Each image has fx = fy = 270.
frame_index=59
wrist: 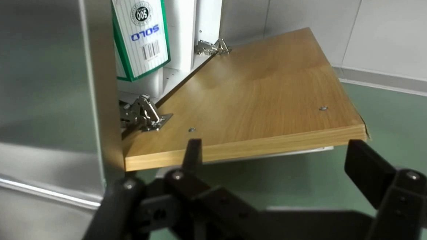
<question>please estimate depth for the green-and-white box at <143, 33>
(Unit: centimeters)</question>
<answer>38.2 centimetres</answer>
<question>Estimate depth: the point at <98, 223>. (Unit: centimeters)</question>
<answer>8.8 centimetres</answer>
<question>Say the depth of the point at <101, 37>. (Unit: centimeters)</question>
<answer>23.1 centimetres</answer>
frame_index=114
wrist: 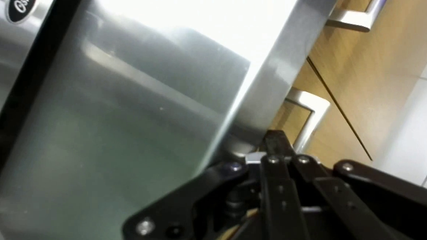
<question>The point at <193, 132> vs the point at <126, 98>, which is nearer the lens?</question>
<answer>the point at <193, 132></answer>
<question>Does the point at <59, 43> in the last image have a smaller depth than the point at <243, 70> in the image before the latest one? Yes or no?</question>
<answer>yes</answer>
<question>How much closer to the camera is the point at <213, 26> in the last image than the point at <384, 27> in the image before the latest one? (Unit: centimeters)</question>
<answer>69.7 centimetres</answer>
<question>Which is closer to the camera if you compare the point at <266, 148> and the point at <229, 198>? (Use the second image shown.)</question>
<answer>the point at <229, 198></answer>
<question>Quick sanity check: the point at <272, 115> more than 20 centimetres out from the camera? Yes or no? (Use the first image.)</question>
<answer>yes</answer>
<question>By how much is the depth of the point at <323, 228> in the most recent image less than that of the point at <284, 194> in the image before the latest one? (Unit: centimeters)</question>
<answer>28.4 centimetres</answer>
